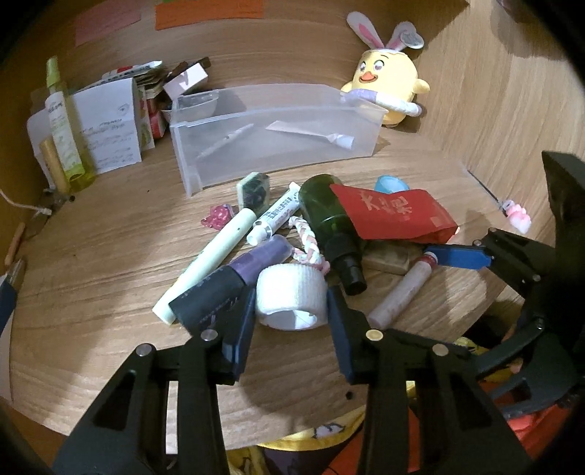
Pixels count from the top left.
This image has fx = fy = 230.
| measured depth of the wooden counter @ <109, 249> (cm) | 15.7 |
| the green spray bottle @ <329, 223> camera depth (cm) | 14.0 |
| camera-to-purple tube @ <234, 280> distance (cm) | 12.3 |
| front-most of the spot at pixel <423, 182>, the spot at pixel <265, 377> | spot at pixel <265, 377> |
